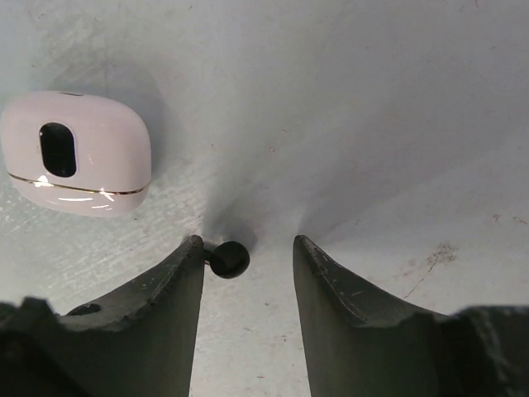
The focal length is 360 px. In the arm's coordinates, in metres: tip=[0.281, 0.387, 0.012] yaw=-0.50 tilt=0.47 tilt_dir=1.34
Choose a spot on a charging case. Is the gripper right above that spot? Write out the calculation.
Charging case: pixel (73, 136)
Where the gripper would land: (247, 236)
Gap right in the picture ≈ -0.053 m
Gap up in the picture ≈ 0.050 m
Picture right, in the arm's axes = (cos(yaw), sin(yaw)) = (cos(-0.50), sin(-0.50)) = (0.878, -0.479)
Picture up, in the arm's axes = (-sin(yaw), cos(yaw)) = (0.479, 0.878)
Move = gap right × picture right + gap up × picture up = -0.053 × (0.878, -0.479) + 0.050 × (0.479, 0.878) = (-0.023, 0.069) m
Goal = tip + move = (0.281, 0.387) + (-0.023, 0.069) = (0.258, 0.456) m
Distance to move = √((-0.023)² + 0.069²) = 0.073 m
Lined up (within 0.02 m)? 0.073 ≥ 0.02, so no
